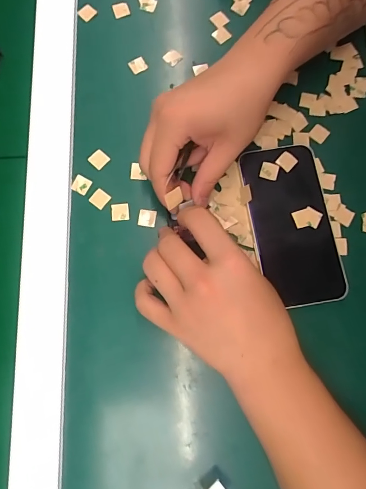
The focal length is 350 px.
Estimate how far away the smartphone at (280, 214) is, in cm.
31.6
